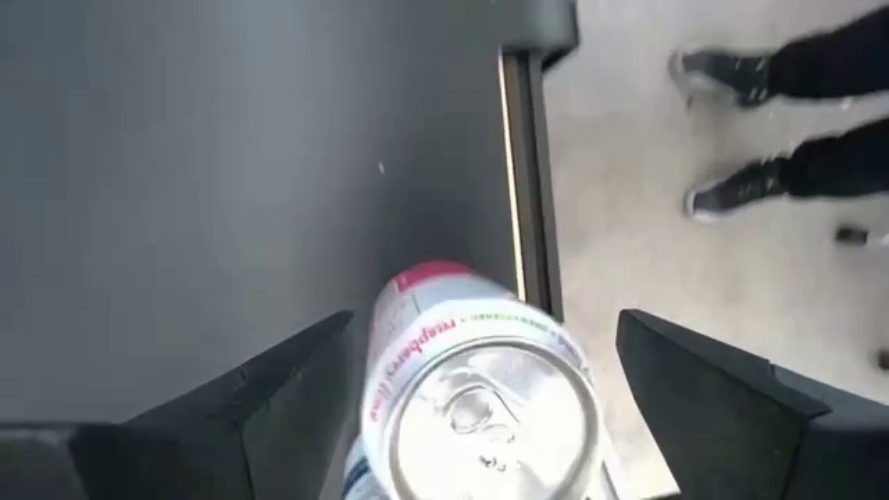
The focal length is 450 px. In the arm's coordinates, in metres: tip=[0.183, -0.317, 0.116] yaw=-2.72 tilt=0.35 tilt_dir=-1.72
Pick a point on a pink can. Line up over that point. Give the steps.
Pink can: at (466, 396)
Spot straight below the gripper: (490, 332)
Error right in the picture ≈ -0.005 m
Error up in the picture ≈ -0.018 m
Picture right, in the arm's axes = (cos(yaw), sin(yaw)) = (cos(-2.72), sin(-2.72)) = (-0.912, -0.409)
Picture up, in the arm's axes = (-sin(yaw), cos(yaw)) = (0.409, -0.912)
Move = error right × picture right + error up × picture up = -0.005 × (-0.912, -0.409) + (-0.018) × (0.409, -0.912) = (-0.003, 0.018) m
Goal = tip + move = (0.183, -0.317) + (-0.003, 0.018) = (0.180, -0.299) m
Length of the move = √((-0.003)² + 0.018²) = 0.018 m
Lined up before the move (within 0.02 m)? 0.018 < 0.02, so yes
